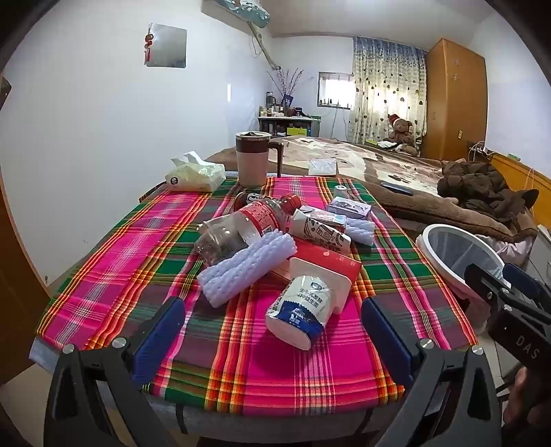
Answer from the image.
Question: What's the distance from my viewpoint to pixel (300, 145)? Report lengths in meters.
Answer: It's 1.428 m away.

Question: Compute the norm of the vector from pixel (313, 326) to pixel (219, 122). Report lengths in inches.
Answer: Around 81.4 in, point to point.

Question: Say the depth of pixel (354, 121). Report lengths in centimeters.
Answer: That's 229.1 cm.

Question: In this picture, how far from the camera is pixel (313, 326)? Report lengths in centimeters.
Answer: I'd say 15.3 cm.

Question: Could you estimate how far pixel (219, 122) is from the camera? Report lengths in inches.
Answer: That's 69.7 in.

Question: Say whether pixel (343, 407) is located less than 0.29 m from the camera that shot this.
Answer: yes

